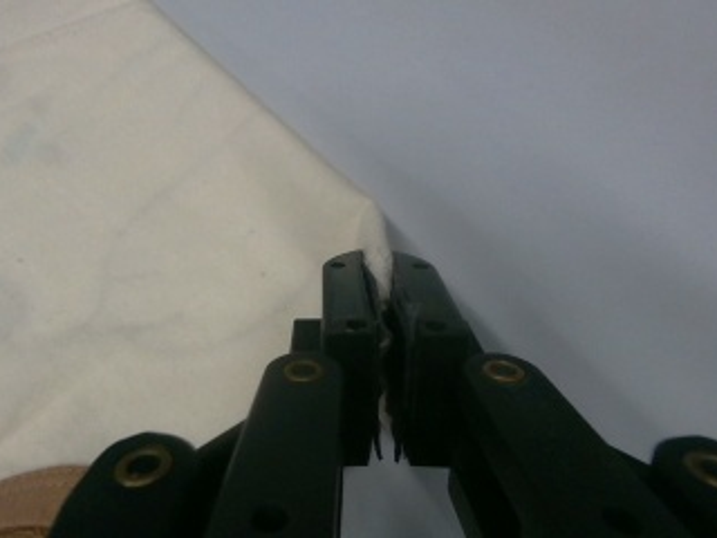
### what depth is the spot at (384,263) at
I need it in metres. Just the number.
0.099

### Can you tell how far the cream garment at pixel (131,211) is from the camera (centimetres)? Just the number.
13.0

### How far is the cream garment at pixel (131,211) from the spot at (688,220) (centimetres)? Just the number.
14.4

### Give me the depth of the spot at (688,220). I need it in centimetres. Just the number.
12.5

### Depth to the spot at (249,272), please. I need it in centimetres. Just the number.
12.1

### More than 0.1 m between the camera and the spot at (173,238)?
yep

